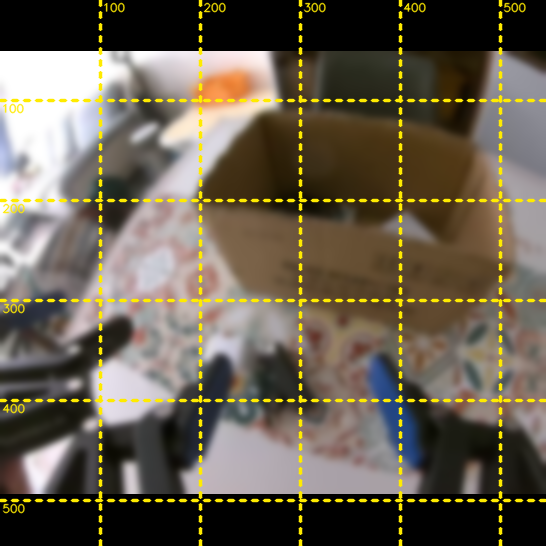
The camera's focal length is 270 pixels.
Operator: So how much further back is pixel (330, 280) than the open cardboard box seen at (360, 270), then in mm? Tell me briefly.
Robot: by 32 millimetres
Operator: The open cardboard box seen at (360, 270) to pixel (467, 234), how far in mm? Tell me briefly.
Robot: Around 134 millimetres.
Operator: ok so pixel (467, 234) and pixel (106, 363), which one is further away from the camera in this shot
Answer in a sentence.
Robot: That's pixel (106, 363).
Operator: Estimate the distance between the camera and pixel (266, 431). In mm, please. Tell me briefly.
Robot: Maybe 230 millimetres.
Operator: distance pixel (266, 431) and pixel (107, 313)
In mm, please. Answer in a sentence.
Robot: The distance is about 290 millimetres.
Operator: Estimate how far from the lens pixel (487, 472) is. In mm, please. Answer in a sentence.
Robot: It's roughly 41 millimetres from the lens.
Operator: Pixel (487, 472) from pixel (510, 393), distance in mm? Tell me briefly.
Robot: About 253 millimetres, straight-line.
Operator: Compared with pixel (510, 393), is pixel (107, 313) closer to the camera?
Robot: no
